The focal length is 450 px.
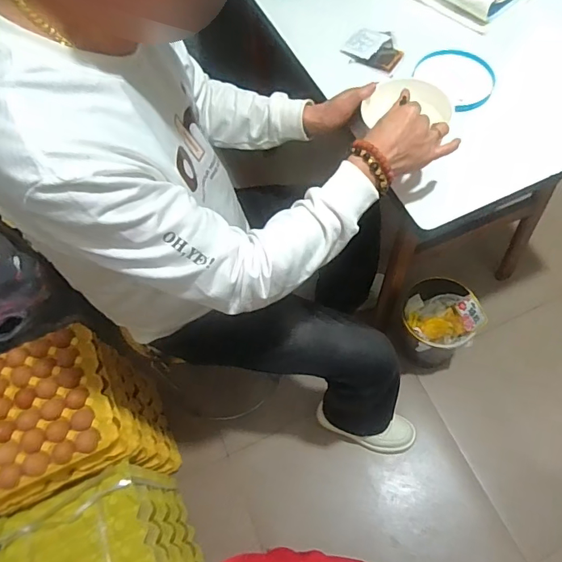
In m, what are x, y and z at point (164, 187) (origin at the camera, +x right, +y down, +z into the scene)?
(-0.128, -0.104, 0.546)

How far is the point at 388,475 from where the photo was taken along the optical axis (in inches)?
48.17

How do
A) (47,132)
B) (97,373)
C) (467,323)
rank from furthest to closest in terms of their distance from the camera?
1. (467,323)
2. (97,373)
3. (47,132)

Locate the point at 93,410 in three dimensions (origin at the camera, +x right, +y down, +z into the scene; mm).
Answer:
(-381, 273, 968)

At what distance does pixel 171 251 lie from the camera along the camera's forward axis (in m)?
0.55

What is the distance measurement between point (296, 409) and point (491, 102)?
917mm

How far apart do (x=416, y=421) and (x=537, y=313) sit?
57.2 cm

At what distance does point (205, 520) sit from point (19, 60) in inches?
44.74

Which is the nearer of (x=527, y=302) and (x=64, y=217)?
(x=64, y=217)

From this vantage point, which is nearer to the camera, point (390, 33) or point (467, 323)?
point (390, 33)

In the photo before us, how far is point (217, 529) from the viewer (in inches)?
47.60

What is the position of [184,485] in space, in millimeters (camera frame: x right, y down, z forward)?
(-262, 575, 1258)

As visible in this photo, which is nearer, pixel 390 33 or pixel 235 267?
pixel 235 267

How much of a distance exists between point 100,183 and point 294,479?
1.02 meters

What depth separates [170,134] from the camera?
2.033 feet

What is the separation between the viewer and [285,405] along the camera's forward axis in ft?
4.28

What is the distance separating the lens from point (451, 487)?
1.19 m

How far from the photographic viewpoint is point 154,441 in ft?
3.86

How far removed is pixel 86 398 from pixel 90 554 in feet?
1.00

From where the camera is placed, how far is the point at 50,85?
0.50m

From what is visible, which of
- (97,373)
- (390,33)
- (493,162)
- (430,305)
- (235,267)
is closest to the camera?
(235,267)

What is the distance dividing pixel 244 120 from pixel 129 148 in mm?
357

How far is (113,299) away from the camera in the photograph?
0.78 metres
